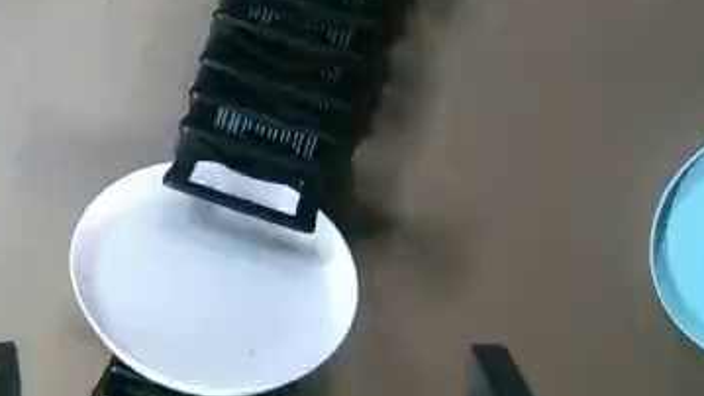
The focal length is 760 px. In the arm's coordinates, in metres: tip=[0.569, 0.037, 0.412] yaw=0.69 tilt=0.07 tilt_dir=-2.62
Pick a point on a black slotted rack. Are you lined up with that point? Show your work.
Black slotted rack: pixel (308, 4)
Spot straight below the gripper: (316, 108)
Offset right in the image: about -0.005 m
Offset up in the image: about 0.071 m
Image right, in the arm's axes = (cos(yaw), sin(yaw)) = (cos(0.69), sin(0.69)) = (0.771, 0.637)
Image up, in the arm's axes = (-sin(yaw), cos(yaw)) = (-0.637, 0.771)
Move = offset right * image right + offset up * image up = -0.005 * (0.771, 0.637) + 0.071 * (-0.637, 0.771) = (-0.049, 0.052) m
Goal = tip + move = (0.569, 0.037) + (-0.049, 0.052) = (0.520, 0.089) m
Length of the move = sqrt((-0.049)^2 + 0.052^2) = 0.071 m
Lined up (within 0.02 m)? 0.071 >= 0.02, so no
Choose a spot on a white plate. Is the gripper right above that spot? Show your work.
White plate: pixel (214, 281)
Spot straight below the gripper: (316, 108)
Offset right in the image: about -0.066 m
Offset up in the image: about -0.108 m
Image right, in the arm's axes = (cos(yaw), sin(yaw)) = (cos(0.69), sin(0.69)) = (0.771, 0.637)
Image up, in the arm's axes = (-sin(yaw), cos(yaw)) = (-0.637, 0.771)
Move = offset right * image right + offset up * image up = -0.066 * (0.771, 0.637) + (-0.108) * (-0.637, 0.771) = (0.018, -0.125) m
Goal = tip + move = (0.569, 0.037) + (0.018, -0.125) = (0.587, -0.088) m
Length of the move = sqrt(0.018^2 + (-0.125)^2) = 0.126 m
Lined up (within 0.02 m)? 0.126 >= 0.02, so no
